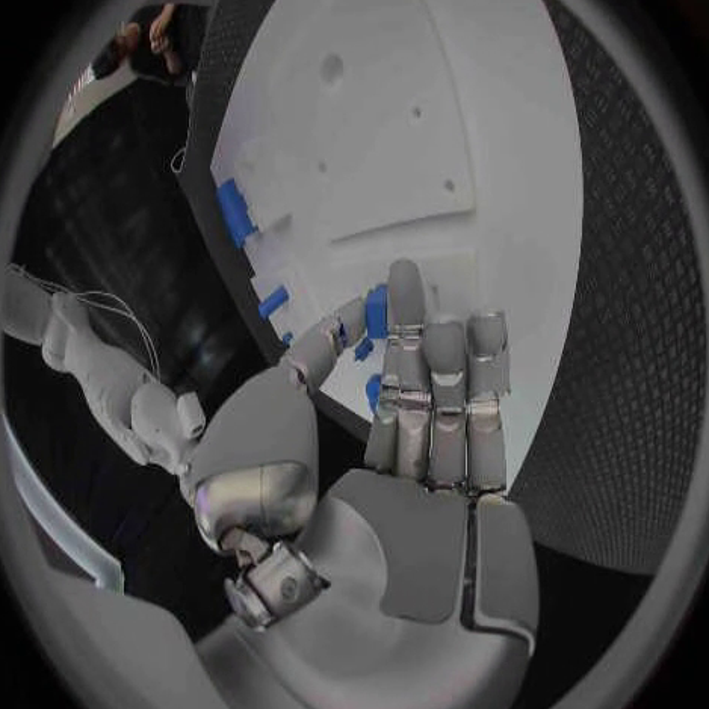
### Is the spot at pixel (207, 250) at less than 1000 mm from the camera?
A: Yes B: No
A

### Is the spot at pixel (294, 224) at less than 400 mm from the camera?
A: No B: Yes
B

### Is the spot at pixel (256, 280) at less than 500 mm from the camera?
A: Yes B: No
A

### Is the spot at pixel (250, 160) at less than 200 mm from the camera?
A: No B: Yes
B

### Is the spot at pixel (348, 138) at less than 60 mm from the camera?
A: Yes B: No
B

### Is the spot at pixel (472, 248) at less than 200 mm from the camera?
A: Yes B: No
A

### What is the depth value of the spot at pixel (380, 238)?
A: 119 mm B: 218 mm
A

